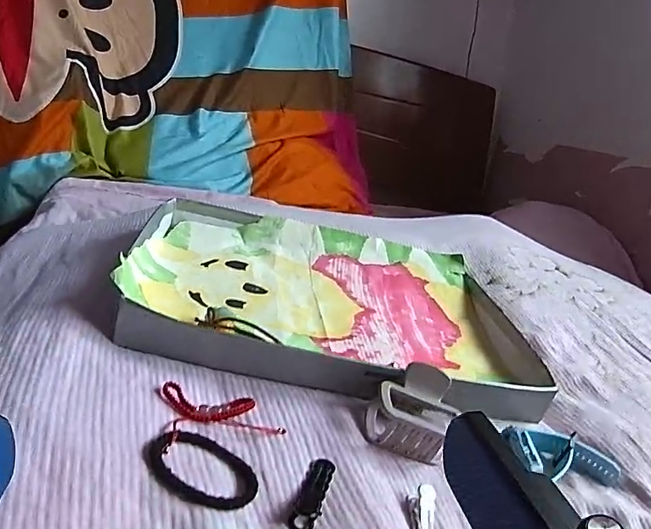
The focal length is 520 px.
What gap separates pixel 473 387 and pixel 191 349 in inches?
7.86

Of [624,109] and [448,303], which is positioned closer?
[448,303]

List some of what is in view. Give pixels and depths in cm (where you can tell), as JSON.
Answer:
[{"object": "shallow grey tray", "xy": [307, 362], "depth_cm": 33.3}, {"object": "black braided bracelet", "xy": [200, 470]}, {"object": "red cord bracelet", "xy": [209, 412]}, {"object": "pink bedspread", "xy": [69, 290], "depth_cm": 35.4}, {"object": "white hair clip", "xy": [423, 526], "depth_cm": 25.4}, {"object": "black hair clip", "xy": [311, 494], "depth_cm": 25.0}]

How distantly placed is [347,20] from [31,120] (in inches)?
42.43

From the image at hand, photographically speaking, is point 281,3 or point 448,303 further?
point 281,3

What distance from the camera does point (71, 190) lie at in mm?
1078

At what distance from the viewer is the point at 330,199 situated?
1.391 m

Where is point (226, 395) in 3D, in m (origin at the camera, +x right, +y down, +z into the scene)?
(-0.059, 0.081, 0.308)

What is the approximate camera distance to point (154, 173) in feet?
4.058

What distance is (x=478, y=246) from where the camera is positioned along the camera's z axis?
0.684 metres

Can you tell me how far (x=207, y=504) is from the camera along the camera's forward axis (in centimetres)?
21.5

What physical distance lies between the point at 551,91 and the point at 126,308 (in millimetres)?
1802

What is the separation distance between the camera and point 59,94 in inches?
44.69

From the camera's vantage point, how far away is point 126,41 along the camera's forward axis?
133.9 centimetres

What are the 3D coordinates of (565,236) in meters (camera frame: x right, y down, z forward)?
(0.652, -0.075, 1.301)

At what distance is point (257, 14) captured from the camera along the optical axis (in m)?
1.477

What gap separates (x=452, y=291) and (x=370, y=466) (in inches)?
12.34
